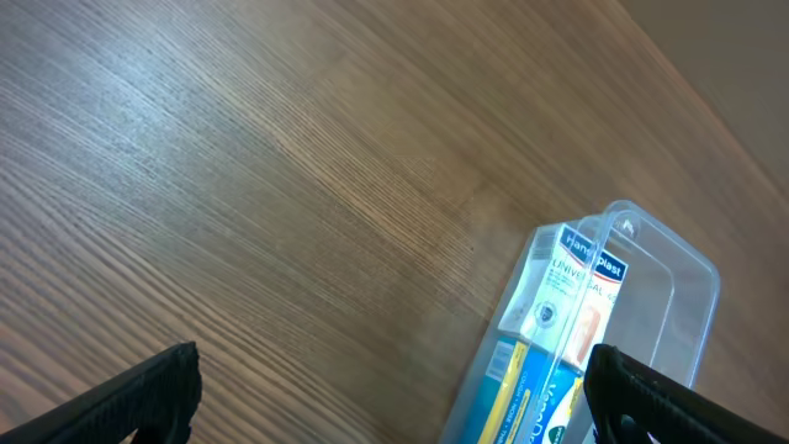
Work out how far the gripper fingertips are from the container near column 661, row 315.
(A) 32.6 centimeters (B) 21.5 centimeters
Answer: (A)
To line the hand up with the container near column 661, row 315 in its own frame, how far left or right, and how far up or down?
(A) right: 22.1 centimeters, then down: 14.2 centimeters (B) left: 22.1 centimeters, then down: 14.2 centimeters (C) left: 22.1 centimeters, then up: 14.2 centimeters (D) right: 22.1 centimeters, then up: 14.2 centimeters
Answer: (A)
